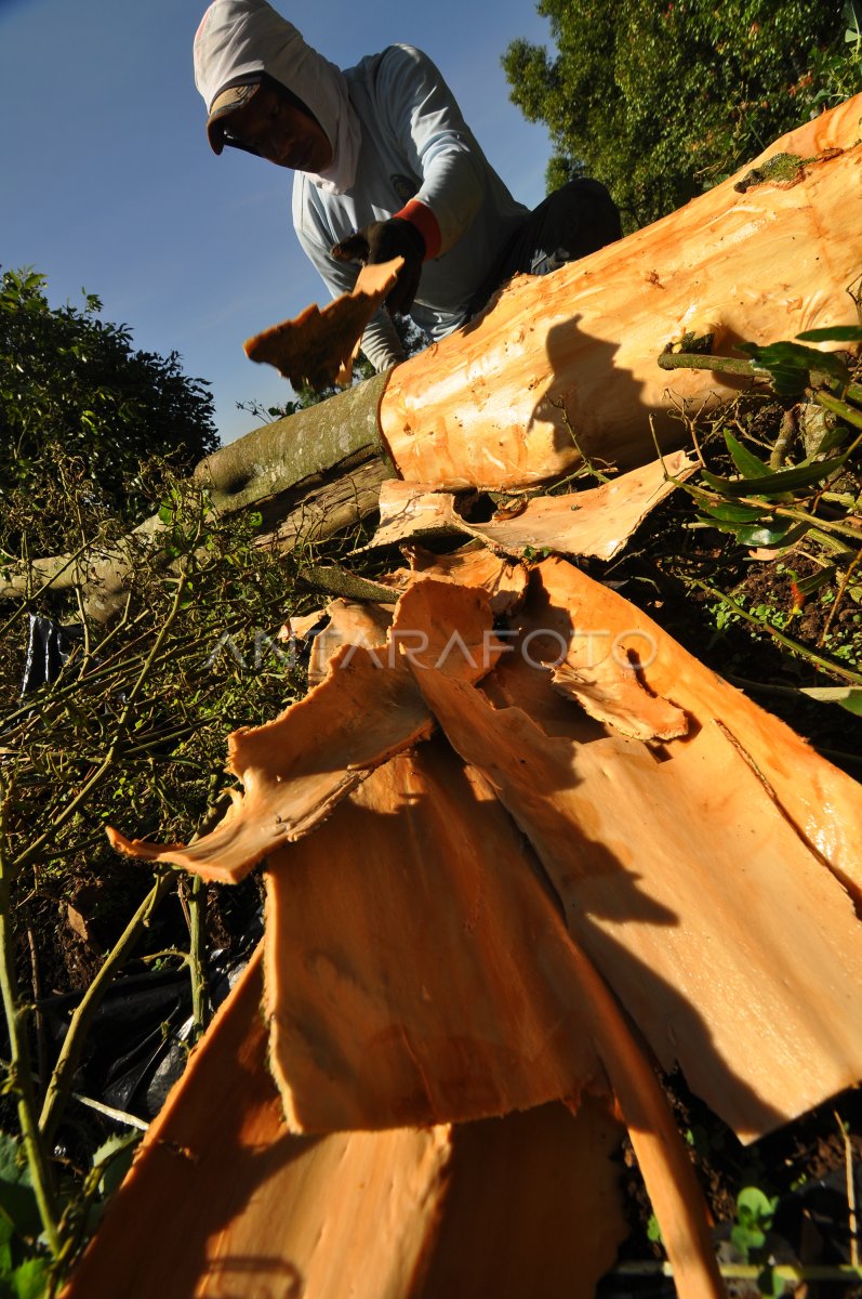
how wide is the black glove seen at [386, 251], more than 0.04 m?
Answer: yes
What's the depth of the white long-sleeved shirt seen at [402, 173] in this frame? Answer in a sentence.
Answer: The camera's distance to the white long-sleeved shirt seen at [402, 173] comes out to 1.69 m.
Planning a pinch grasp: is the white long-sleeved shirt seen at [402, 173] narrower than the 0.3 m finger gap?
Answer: no
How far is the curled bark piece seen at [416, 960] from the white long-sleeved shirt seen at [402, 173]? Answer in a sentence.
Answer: Measured in 3D, the distance from the curled bark piece seen at [416, 960] to the white long-sleeved shirt seen at [402, 173] is 1.70 m.
